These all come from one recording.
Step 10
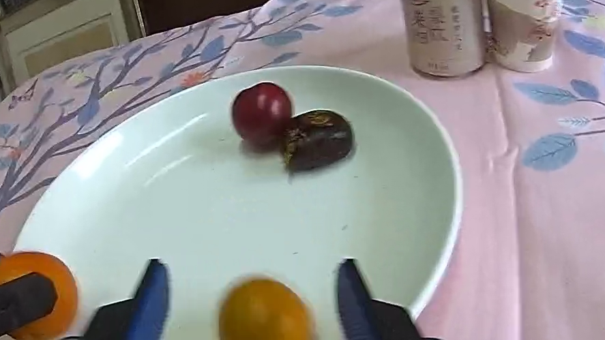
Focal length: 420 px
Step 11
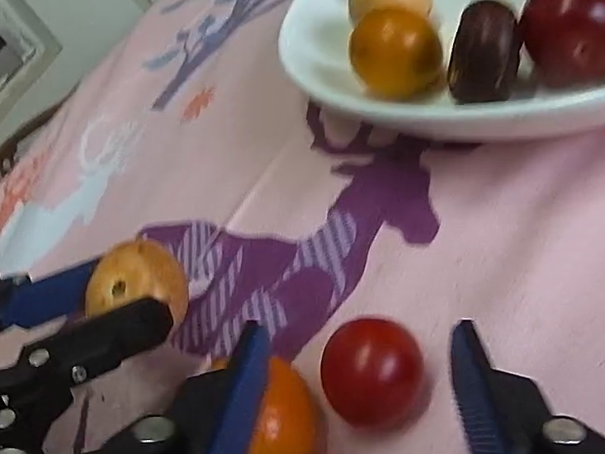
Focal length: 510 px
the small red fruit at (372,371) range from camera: 12.1 cm
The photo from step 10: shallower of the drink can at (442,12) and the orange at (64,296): the orange
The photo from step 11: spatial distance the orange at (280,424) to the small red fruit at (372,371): 2.9 cm
